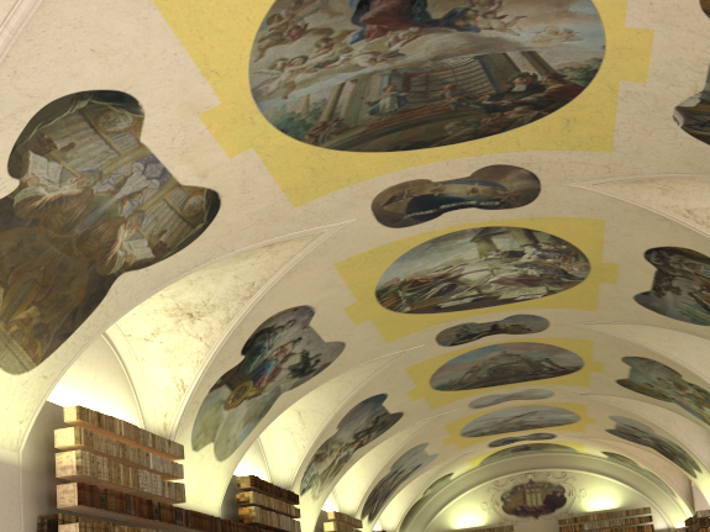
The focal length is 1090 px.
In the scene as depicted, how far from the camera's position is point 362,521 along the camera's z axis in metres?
33.6

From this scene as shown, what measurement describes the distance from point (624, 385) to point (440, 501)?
15.6 meters

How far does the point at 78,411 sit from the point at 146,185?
319 cm

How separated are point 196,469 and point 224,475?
1493 mm

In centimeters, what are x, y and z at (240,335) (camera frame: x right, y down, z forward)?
(-183, 111, 1746)

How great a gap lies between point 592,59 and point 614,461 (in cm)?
3126

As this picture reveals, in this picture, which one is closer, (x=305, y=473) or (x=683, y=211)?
(x=683, y=211)

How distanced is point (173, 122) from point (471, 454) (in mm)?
28752

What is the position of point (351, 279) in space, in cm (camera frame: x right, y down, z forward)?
(-6, 23, 1803)

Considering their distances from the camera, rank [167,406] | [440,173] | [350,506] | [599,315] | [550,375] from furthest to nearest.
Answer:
[350,506]
[550,375]
[599,315]
[167,406]
[440,173]

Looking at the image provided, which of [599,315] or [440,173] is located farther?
[599,315]

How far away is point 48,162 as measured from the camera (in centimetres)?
1101

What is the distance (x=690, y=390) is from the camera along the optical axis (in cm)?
2498

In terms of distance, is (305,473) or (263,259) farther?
(305,473)

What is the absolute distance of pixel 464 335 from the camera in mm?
23273

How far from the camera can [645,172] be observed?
14534 mm

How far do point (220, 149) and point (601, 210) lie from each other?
6.32 meters

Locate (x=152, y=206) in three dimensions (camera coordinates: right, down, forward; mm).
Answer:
(-2353, -682, 12871)

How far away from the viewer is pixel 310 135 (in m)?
13.1

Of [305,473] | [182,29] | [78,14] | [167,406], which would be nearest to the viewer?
[78,14]

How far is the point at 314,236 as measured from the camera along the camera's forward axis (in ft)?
52.2

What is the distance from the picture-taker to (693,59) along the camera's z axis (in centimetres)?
1147

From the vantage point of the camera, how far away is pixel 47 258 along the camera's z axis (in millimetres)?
12142
